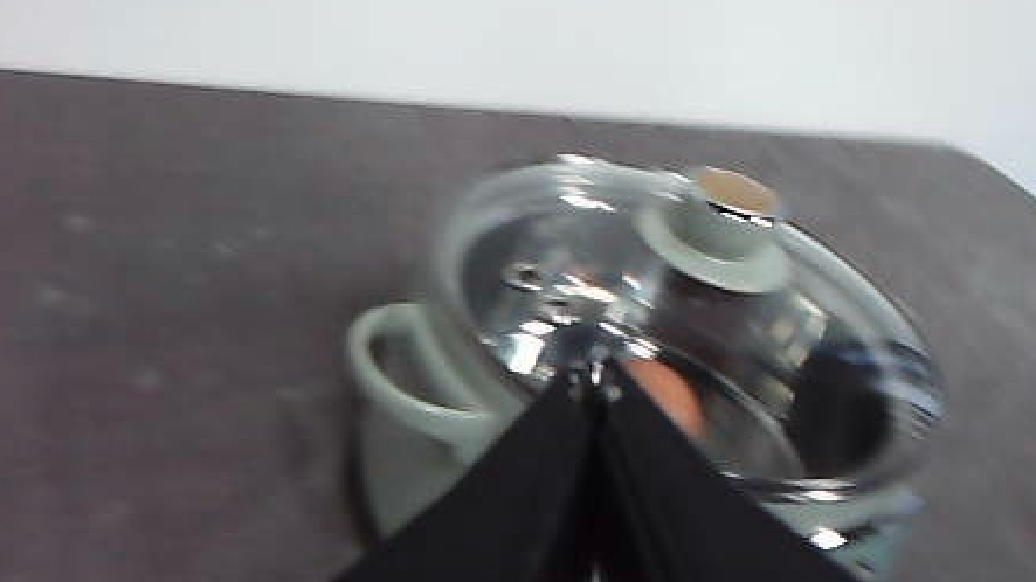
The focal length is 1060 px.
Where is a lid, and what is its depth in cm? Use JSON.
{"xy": [765, 342], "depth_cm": 52.9}
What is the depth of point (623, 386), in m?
0.123
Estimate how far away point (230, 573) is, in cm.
44.0
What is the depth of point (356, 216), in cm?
71.3
